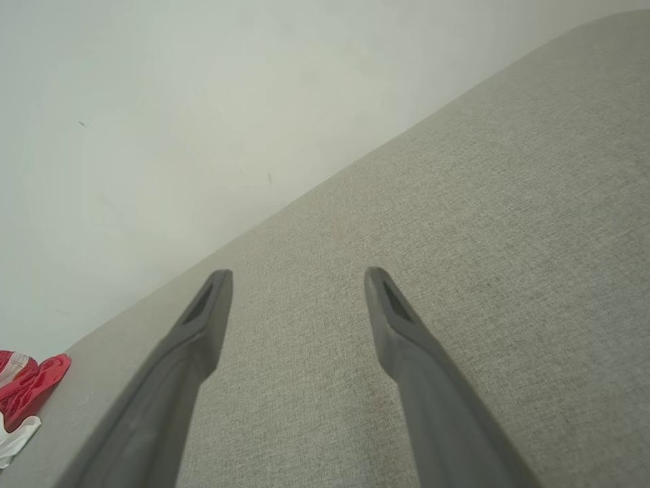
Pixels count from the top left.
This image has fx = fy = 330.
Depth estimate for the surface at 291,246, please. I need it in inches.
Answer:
about 13.1 in
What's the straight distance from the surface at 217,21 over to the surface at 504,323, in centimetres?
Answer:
about 51.2 cm
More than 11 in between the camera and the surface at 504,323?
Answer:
nope
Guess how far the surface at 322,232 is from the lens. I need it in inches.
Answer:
about 12.4 in
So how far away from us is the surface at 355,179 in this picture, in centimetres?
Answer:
about 36.8 cm
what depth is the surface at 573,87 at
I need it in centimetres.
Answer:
about 27.4 cm
